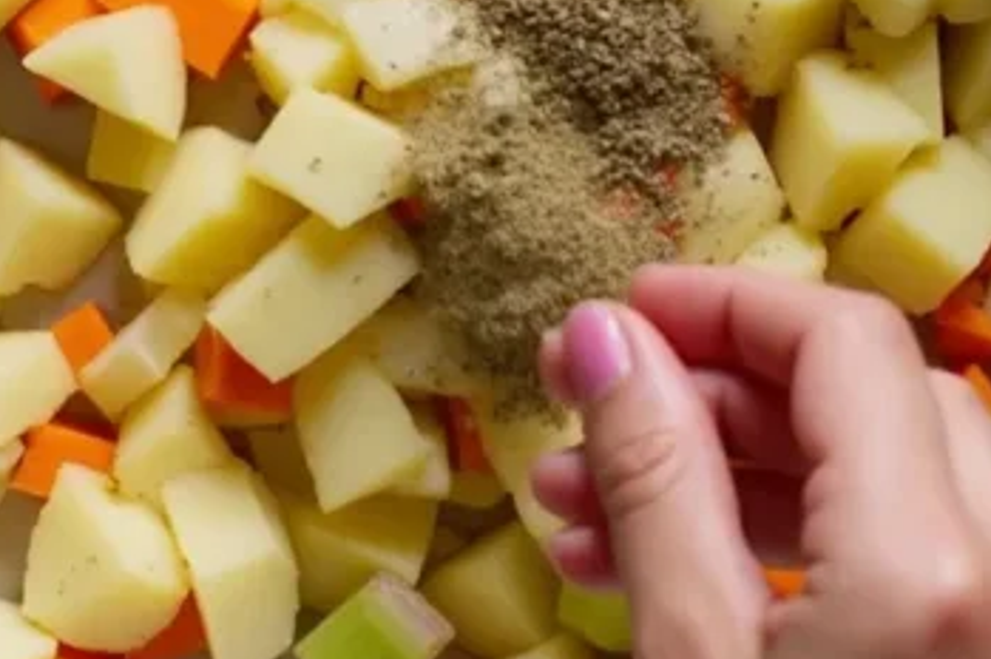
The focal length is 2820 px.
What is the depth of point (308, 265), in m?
0.427
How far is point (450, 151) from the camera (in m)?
0.419
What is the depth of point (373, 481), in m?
0.429
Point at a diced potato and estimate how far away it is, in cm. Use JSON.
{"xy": [237, 566], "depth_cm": 43.0}
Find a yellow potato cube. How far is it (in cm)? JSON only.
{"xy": [927, 225], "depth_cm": 42.6}
